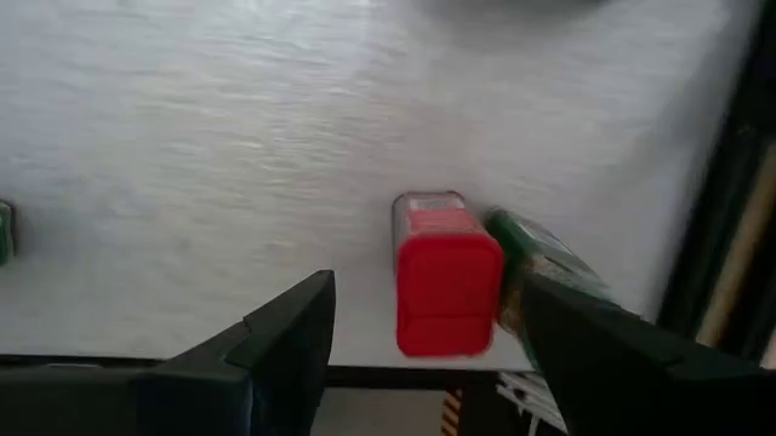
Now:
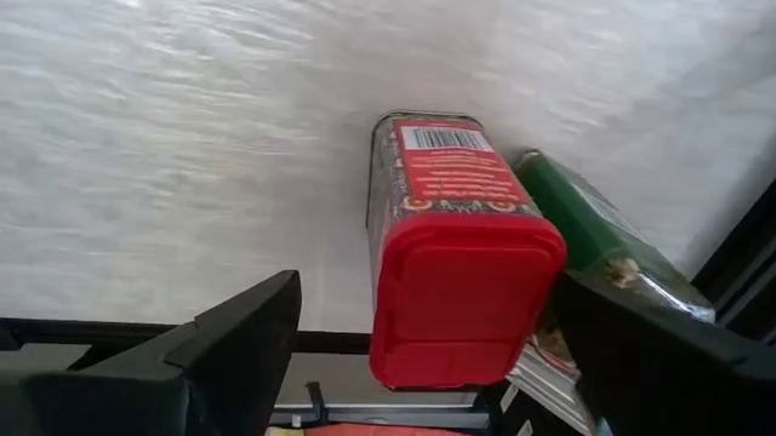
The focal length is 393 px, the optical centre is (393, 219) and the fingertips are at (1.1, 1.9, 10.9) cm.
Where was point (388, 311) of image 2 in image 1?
[404, 300]
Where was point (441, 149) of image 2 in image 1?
[433, 207]
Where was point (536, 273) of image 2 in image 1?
[487, 265]
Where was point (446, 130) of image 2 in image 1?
[438, 199]
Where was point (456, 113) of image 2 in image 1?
[445, 190]
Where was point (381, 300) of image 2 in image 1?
[399, 294]
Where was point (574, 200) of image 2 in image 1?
[518, 232]
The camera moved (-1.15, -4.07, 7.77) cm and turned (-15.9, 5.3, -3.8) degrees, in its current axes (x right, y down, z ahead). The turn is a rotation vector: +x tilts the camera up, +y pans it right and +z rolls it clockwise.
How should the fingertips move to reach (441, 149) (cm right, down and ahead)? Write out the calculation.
Match in image 1: (433, 207)
Lens distortion: small
Without the rotation = (433, 207) rotated by (15.9, -5.3, 3.8) degrees = (402, 96)
Shift in y = 96 - 149 = -53 px
Pixels from centre = 96 - 219 = -123 px
Depth = (focal length × move down - pixels from centre × move ahead) / shift = (393 × (-4.07) - (-123) × 7.77) / (-53) = (-1599.51 - (-955.71)) / (-53) = -643.8 / (-53) = 12.1 cm
Right of the camera = (x - centre x) × depth / focal length = (441 - 393) × 12.1 / 393 = 1.5 cm
Down from the camera = (y - centre y) × depth / focal length = (149 - 219) × 12.1 / 393 = -2.2 cm
Offset = (right, down, depth) - fingertips = (1.5, -2.2, 12.1) - (1.1, 1.9, 10.9) = (0.4, -4.1, 1.2) cm
Would the fingertips close on that exact spot? no
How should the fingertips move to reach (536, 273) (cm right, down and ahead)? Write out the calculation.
Match in image 1: (487, 265)
Lens distortion: small
Without the rotation = (487, 265) rotated by (15.9, -5.3, 3.8) degrees = (450, 160)
Shift in y = 160 - 273 = -113 px
Pixels from centre = 160 - 219 = -59 px
Depth = (focal length × move down - pixels from centre × move ahead) / shift = (393 × (-4.07) - (-59) × 7.77) / (-113) = (-1599.51 - (-458.43)) / (-113) = -1141.08 / (-113) = 10.1 cm
Right of the camera = (x - centre x) × depth / focal length = (536 - 393) × 10.1 / 393 = 3.7 cm
Down from the camera = (y - centre y) × depth / focal length = (273 - 219) × 10.1 / 393 = 1.4 cm
Offset = (right, down, depth) - fingertips = (3.7, 1.4, 10.1) - (1.1, 1.9, 10.9) = (2.6, -0.5, -0.8) cm
Would the fingertips close on that exact spot? maybe
